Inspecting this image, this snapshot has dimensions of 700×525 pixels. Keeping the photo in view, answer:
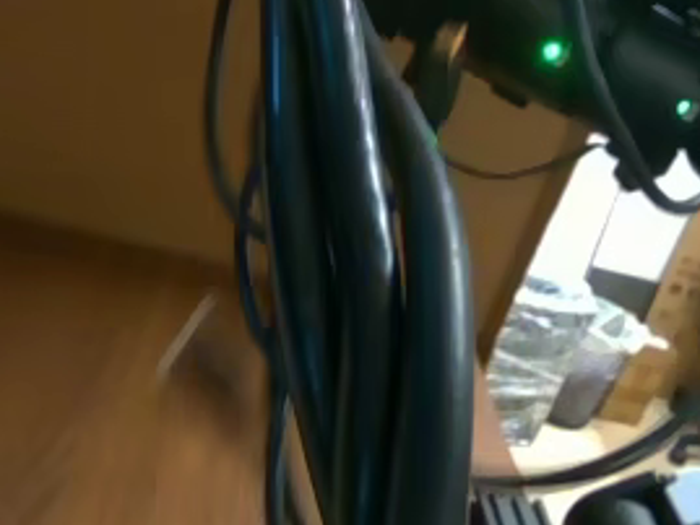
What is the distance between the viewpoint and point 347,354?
0.246 ft

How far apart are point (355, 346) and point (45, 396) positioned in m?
0.664

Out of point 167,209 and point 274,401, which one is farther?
point 167,209

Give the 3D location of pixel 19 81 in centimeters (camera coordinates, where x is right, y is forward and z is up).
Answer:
(-34.3, 91.2, 18.7)

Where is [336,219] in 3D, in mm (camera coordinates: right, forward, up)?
(-1, 79, 4)

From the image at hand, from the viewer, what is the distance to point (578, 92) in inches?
13.35

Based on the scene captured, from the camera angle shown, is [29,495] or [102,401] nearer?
[29,495]

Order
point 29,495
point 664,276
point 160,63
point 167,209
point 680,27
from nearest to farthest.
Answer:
point 680,27 < point 29,495 < point 160,63 < point 167,209 < point 664,276

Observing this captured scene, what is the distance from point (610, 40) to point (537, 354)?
229.3cm

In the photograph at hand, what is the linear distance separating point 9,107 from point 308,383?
36.72 inches

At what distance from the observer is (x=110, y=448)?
2.120 feet

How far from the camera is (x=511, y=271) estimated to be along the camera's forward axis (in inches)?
39.34

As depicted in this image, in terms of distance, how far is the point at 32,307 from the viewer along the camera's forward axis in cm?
79.5

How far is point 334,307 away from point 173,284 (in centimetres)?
85.4

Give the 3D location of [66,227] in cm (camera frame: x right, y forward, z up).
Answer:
(-31.3, 96.3, 3.8)

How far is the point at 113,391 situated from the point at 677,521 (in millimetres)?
463

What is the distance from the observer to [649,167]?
0.356 metres

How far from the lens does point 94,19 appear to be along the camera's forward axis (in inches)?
35.06

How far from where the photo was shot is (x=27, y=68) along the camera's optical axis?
0.907 m

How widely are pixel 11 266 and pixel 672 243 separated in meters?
2.557

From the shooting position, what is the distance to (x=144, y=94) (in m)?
0.921

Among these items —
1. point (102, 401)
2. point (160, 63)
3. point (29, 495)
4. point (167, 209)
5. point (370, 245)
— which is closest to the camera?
point (370, 245)

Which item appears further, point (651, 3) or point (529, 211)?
point (529, 211)
